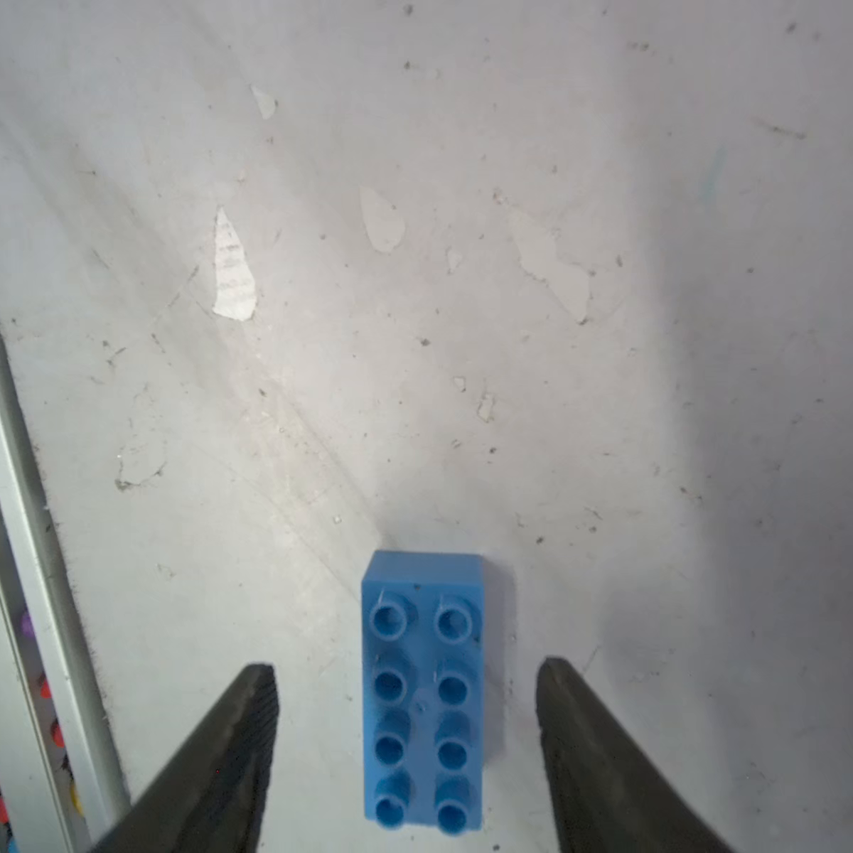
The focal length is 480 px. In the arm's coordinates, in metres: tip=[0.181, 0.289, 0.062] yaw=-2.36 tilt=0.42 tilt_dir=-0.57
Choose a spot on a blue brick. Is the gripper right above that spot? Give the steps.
Blue brick: pixel (421, 591)
Where the gripper would land: (415, 621)
Error right in the image ≈ 0.001 m
Error up in the image ≈ 0.007 m
Image right, in the arm's axes = (cos(yaw), sin(yaw)) = (cos(-2.36), sin(-2.36)) = (-0.710, -0.704)
Image up, in the arm's axes = (-sin(yaw), cos(yaw)) = (0.704, -0.710)
Move = error right × image right + error up × image up = 0.001 × (-0.710, -0.704) + 0.007 × (0.704, -0.710) = (0.004, -0.006) m
New position = tip + move = (0.181, 0.289) + (0.004, -0.006) = (0.185, 0.283) m
Length of the move = √(0.004² + (-0.006)²) = 0.007 m
Lined up (within 0.02 m)? 0.007 < 0.02, so yes
